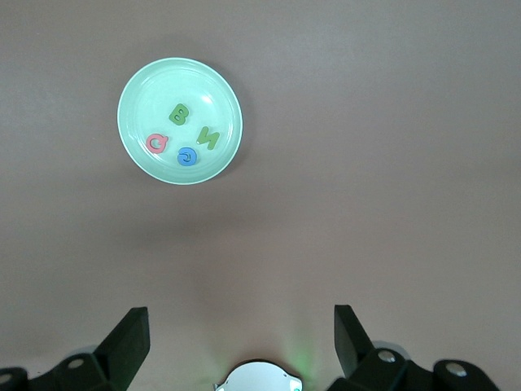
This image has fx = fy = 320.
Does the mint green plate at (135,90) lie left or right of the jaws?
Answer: Left, no doubt.
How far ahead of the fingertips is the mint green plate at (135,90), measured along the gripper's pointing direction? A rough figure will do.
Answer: About 14 inches.
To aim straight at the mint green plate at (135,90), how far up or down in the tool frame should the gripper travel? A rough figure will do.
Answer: The mint green plate at (135,90) is 7 inches up.
